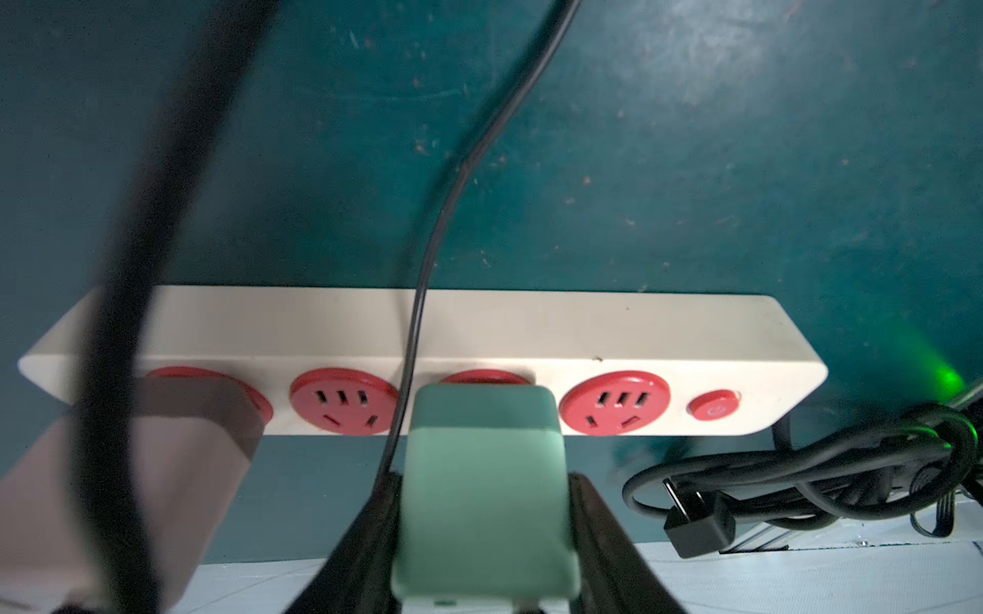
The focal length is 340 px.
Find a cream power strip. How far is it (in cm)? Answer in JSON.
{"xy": [532, 329], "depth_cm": 10.0}
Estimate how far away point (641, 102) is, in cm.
7.4
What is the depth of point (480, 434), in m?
0.085
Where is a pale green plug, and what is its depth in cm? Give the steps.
Location: (478, 426)
Endpoints: (401, 488), (569, 499)
Size in the image = √((569 − 401)² + (499 − 488)²) = 168 px
True size ≈ 3.9 cm
Distance from the camera = focal length × true size ÷ size in the image = 340 × 3.9 ÷ 168 = 7.9 cm
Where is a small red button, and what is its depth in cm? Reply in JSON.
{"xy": [712, 407], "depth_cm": 10.8}
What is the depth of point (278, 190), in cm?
8.2
